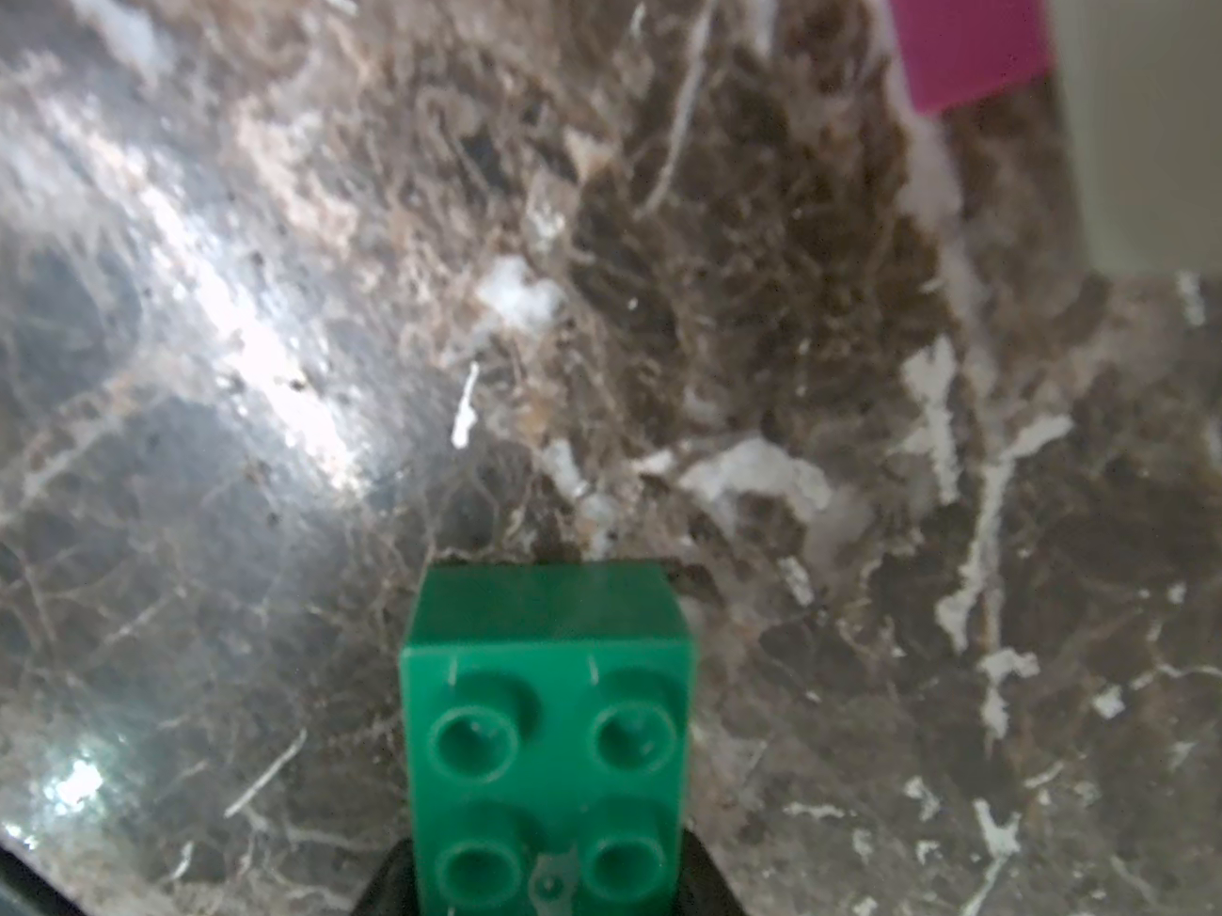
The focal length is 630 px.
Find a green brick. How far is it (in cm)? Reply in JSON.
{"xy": [544, 656], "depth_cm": 6.8}
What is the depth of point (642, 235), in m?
0.071
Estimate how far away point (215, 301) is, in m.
0.071
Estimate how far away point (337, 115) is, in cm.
6.6
